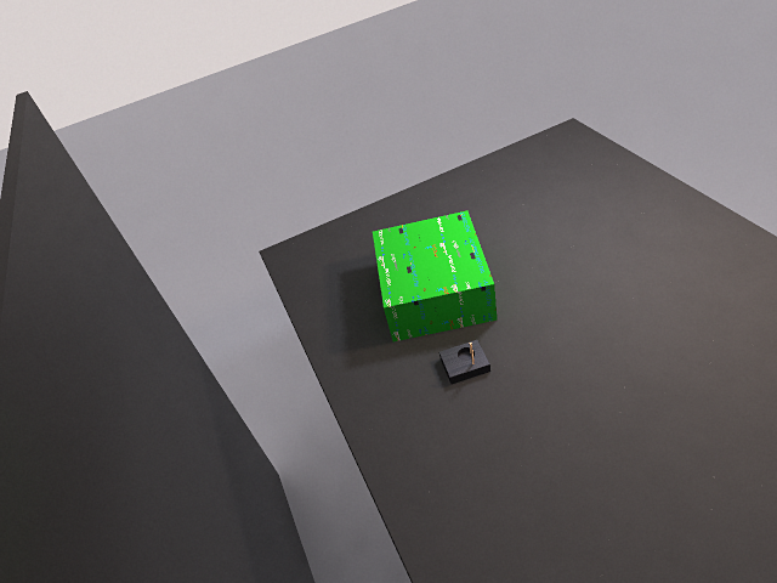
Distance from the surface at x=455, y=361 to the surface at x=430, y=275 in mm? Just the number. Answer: 174
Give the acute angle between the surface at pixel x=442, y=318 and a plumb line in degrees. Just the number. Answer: 0
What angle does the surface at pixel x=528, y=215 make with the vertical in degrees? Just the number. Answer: 90
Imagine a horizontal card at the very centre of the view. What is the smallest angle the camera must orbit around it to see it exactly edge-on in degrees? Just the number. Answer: 43
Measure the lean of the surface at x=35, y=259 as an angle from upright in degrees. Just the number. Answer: 0
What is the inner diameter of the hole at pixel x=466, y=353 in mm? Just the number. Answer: 31
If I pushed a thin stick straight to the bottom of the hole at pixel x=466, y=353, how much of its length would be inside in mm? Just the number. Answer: 13
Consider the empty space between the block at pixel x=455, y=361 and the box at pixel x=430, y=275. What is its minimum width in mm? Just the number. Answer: 55
